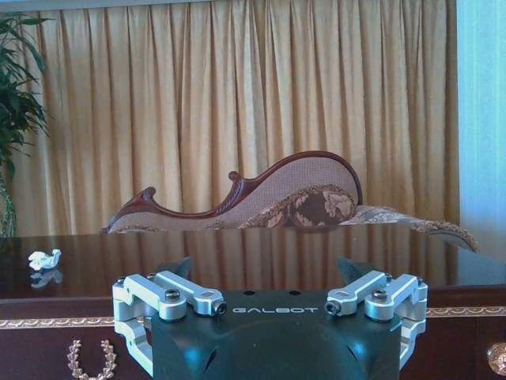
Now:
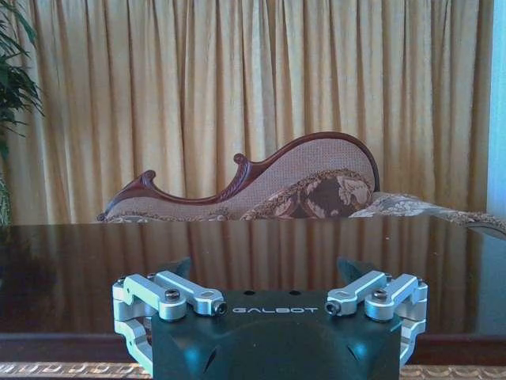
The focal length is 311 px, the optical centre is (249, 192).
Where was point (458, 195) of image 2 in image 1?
[436, 207]
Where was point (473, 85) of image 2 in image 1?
[444, 107]
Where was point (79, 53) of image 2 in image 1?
[82, 78]
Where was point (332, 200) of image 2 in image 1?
[319, 213]
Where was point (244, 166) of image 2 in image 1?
[238, 183]
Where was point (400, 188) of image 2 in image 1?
[382, 202]
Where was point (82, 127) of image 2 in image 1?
[84, 146]
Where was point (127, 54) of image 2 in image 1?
[128, 79]
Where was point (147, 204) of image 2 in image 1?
[148, 219]
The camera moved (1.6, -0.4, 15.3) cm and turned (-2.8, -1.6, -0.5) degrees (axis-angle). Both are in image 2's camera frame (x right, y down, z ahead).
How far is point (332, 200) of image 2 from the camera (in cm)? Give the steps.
Match in image 1: (319, 213)
Lens distortion: small
Without the rotation = (319, 213) rotated by (2.8, 1.6, 0.5) degrees = (328, 199)
Shift in x = 328 - 332 = -4 px, too small to triangulate
Estimated depth ≈ 154.4 cm
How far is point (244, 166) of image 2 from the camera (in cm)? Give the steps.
Match in image 1: (238, 183)
Lens distortion: small
Without the rotation = (238, 183) rotated by (2.8, 1.6, 0.5) degrees = (247, 168)
Shift in x = 247 - 244 = 3 px, too small to triangulate
Estimated depth ≈ 186.8 cm
